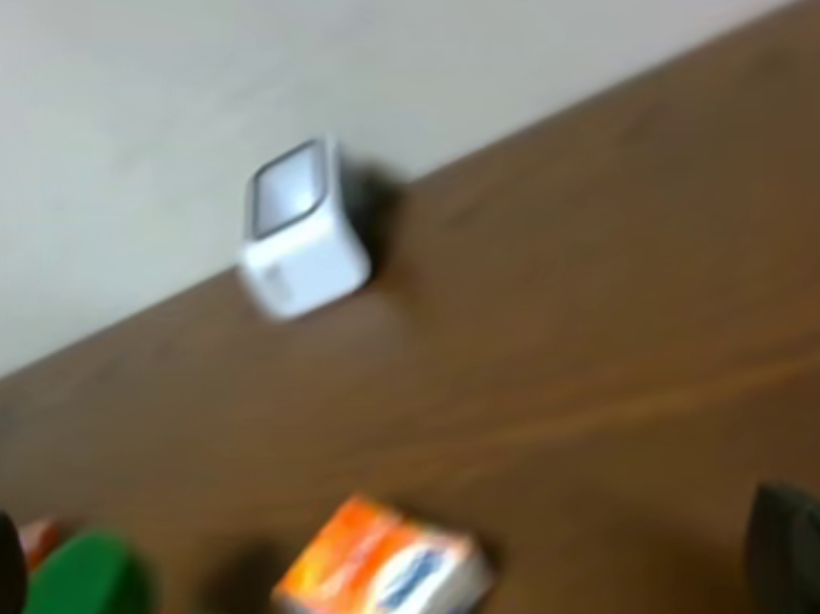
fingertip-to-orange-and-white tissue pack distance:
188 millimeters.
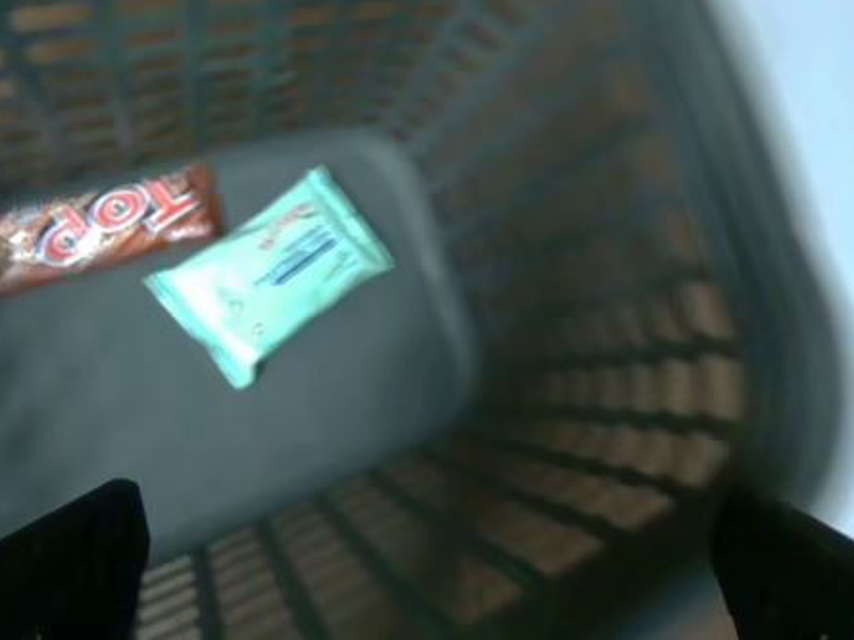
fingertip-to-orange foil snack packet distance:
339 millimeters.
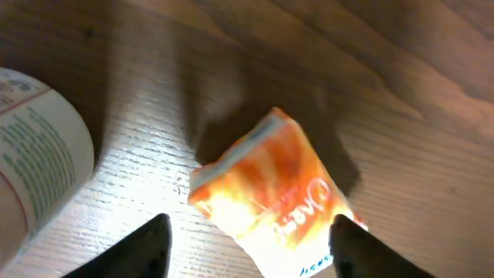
fingertip-to-orange foil snack packet distance:
15 millimeters.
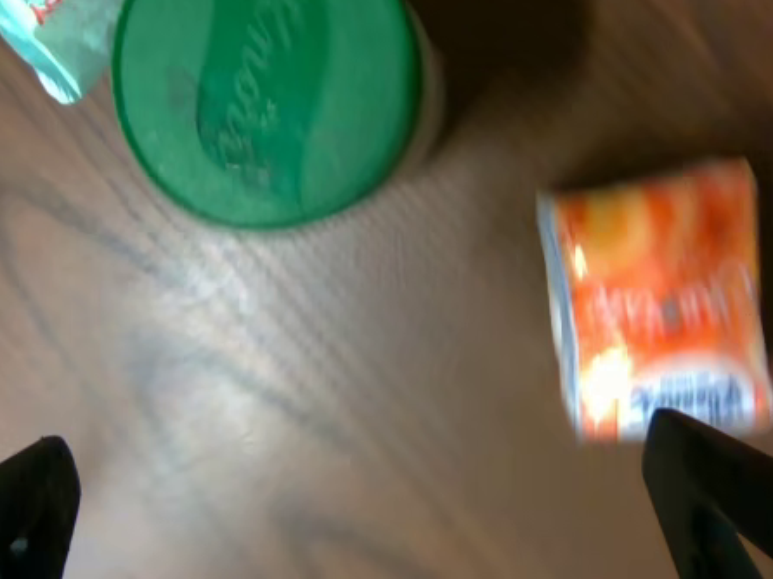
fingertip-to-orange-and-white tissue pack distance:
106 millimeters.
